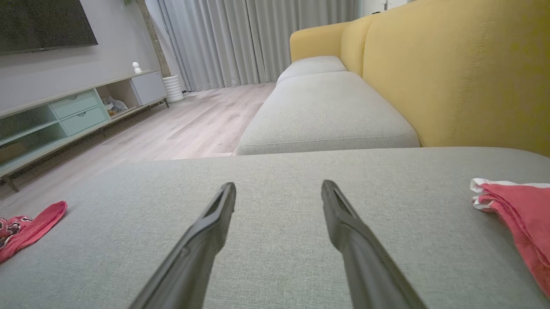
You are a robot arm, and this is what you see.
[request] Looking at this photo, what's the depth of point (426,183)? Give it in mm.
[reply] 325 millimetres
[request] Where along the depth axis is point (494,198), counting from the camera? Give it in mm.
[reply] 227 millimetres
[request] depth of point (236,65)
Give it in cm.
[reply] 361.4 centimetres
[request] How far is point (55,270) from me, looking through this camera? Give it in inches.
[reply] 11.4 inches
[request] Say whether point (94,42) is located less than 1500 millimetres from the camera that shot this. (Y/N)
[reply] N
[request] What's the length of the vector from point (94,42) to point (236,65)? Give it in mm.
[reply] 1969 millimetres
